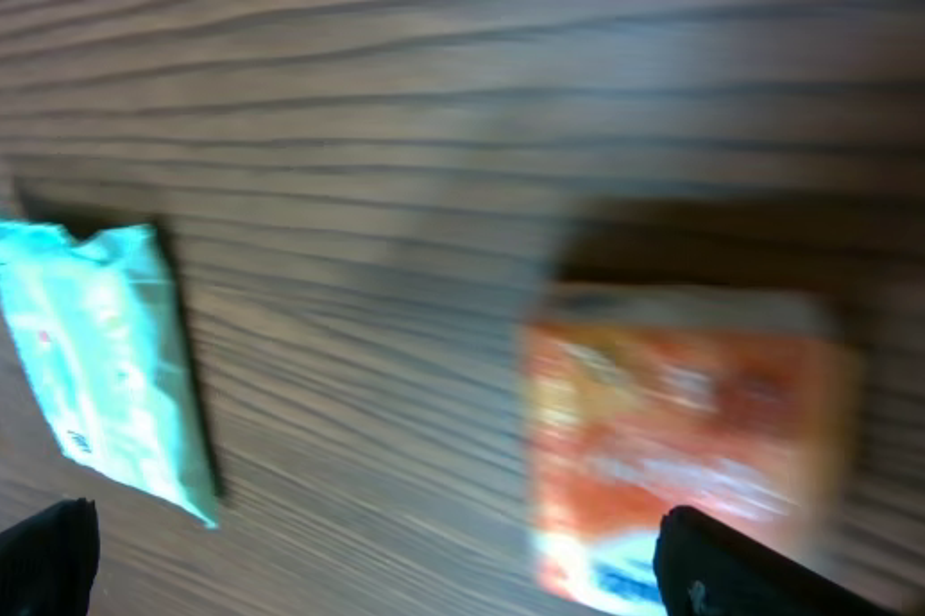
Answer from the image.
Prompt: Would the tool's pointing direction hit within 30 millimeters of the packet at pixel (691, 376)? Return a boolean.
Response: False

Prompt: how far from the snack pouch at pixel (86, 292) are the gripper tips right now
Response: About 130 millimeters.

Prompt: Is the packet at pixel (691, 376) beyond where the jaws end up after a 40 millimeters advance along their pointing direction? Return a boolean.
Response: False

